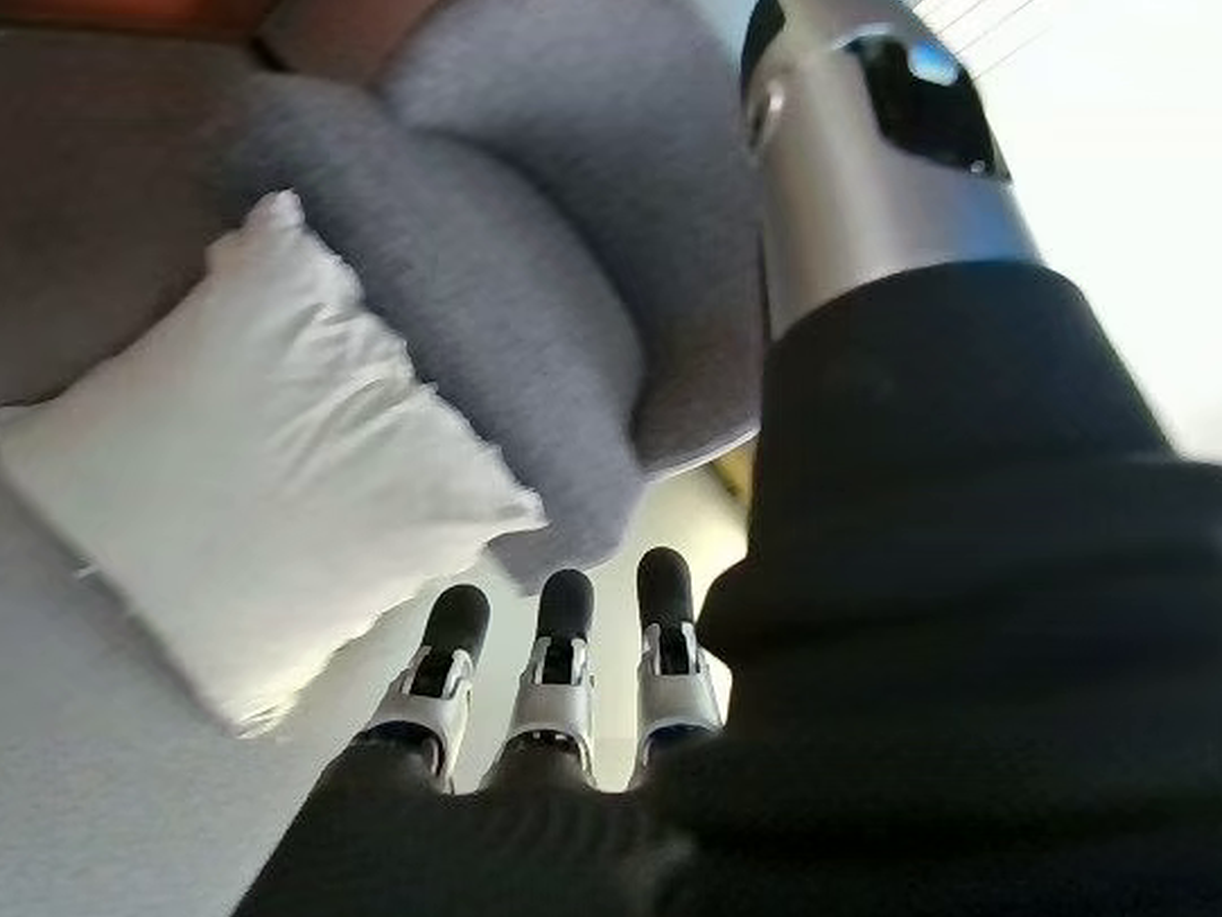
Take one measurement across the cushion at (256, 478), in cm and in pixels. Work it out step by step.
Physical size ≈ 31.9 cm
Endpoints: (118, 591), (406, 358)
Size in the image = √((406 - 118)² + (591 - 358)²) = 370 px
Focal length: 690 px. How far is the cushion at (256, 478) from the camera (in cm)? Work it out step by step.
Distance = focal length · physical size / size in the image = 690 · 31.9 / 370 = 59.5 cm
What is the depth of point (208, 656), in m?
0.631
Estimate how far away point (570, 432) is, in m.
0.756
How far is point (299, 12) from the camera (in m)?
1.321
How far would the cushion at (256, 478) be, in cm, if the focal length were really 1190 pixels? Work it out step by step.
Distance = focal length · physical size / size in the image = 1190 · 31.9 / 370 = 102.6 cm
